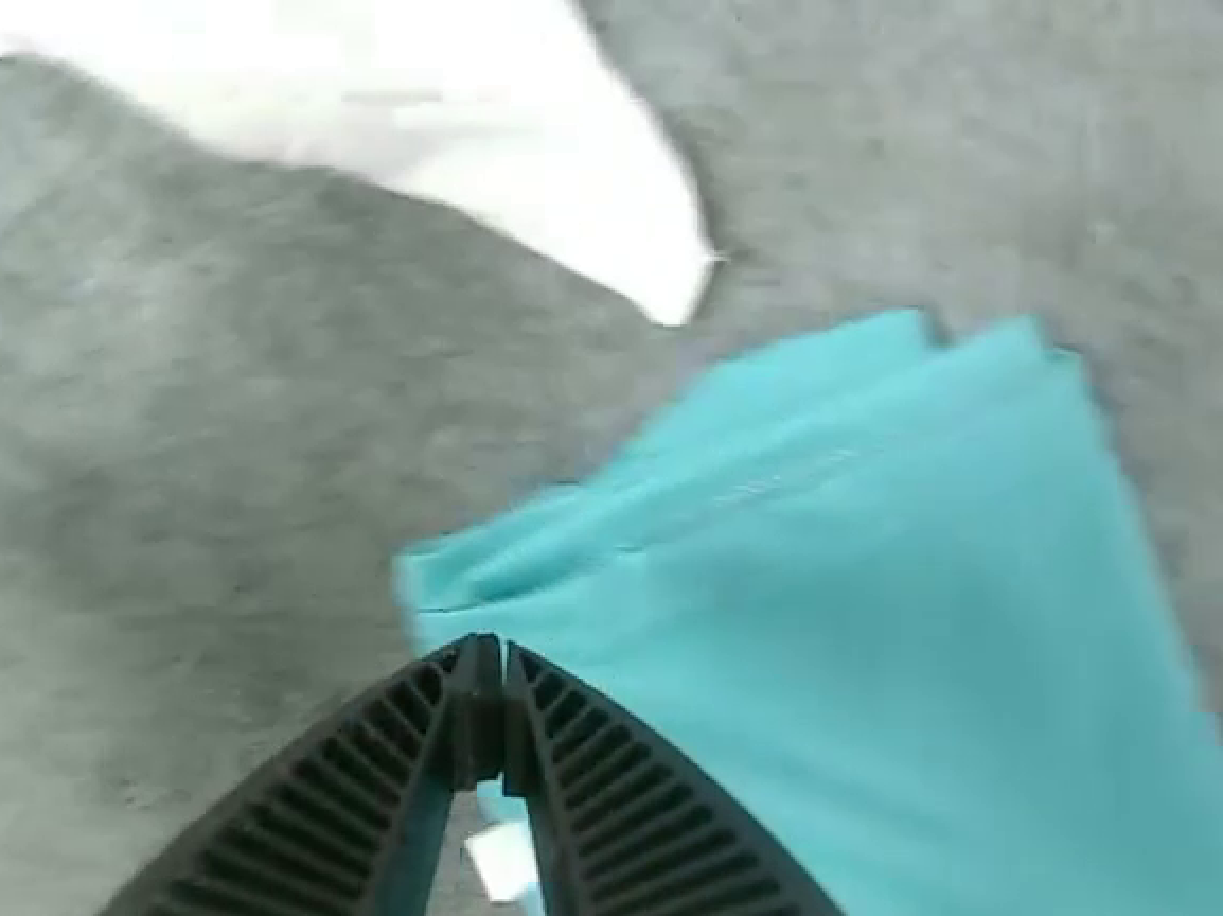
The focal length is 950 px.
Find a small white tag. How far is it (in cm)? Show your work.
Position in the image: (499, 849)
Edges: (492, 828), (522, 894)
Span in the image = √((522 − 492)² + (894 − 828)²) = 72 px
True span ≈ 1.6 cm
Depth = focal length × true span ÷ span in the image = 950 × 1.6 ÷ 72 = 21.1 cm
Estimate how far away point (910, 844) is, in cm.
21.6
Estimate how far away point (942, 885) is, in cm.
21.7
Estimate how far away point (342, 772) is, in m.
0.10
